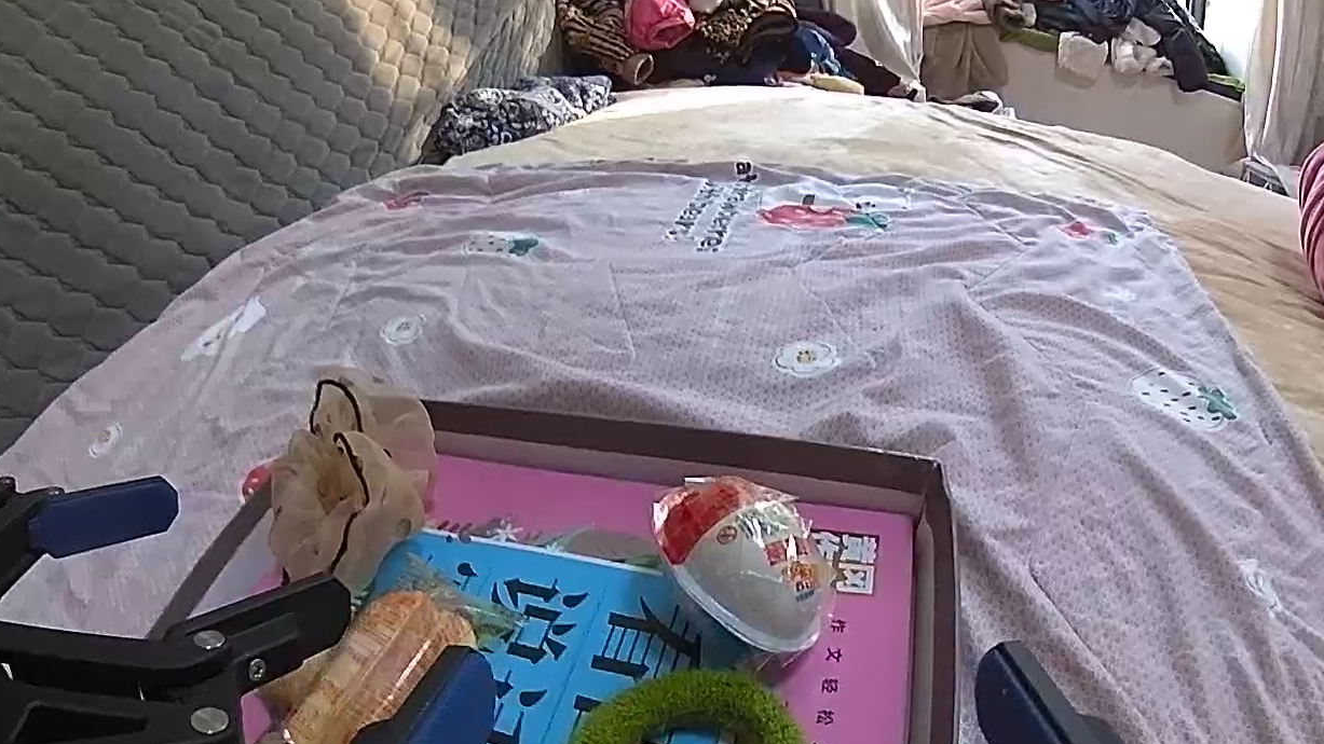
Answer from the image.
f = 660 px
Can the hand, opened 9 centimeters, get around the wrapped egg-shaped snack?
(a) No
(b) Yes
(b) Yes

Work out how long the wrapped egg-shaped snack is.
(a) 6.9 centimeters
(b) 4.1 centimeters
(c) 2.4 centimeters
(a) 6.9 centimeters

